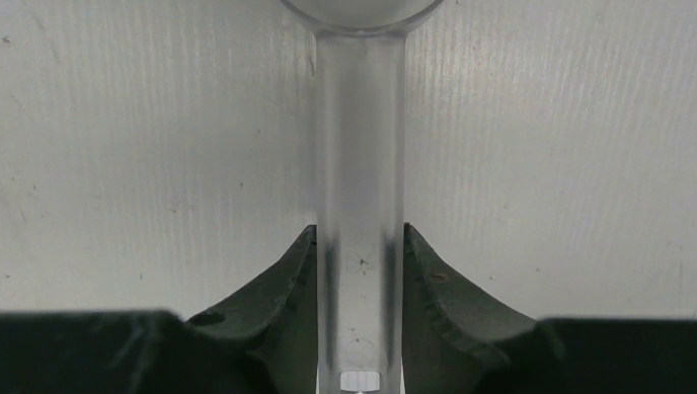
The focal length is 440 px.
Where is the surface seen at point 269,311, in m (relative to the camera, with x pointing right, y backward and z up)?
(-0.014, -0.079, -0.020)

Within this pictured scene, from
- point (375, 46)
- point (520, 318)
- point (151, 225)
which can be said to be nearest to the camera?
point (520, 318)

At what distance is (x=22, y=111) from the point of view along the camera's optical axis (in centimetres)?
18.1

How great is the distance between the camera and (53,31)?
0.555 feet

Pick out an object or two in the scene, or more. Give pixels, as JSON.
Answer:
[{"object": "clear plastic scoop", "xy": [361, 117]}]

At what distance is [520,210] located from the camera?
0.187 m

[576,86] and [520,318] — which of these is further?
[576,86]

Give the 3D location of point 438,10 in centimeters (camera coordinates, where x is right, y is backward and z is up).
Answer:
(3.4, -16.0, 7.0)

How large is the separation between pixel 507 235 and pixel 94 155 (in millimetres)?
180

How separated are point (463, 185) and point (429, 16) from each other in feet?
0.229

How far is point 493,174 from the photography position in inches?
7.16

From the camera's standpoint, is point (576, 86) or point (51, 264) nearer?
point (576, 86)

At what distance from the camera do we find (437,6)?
6.17 inches

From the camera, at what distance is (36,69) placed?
6.87 inches

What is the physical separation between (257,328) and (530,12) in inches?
6.00

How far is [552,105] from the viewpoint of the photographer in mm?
171

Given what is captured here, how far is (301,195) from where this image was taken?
189 millimetres

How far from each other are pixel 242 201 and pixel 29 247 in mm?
101
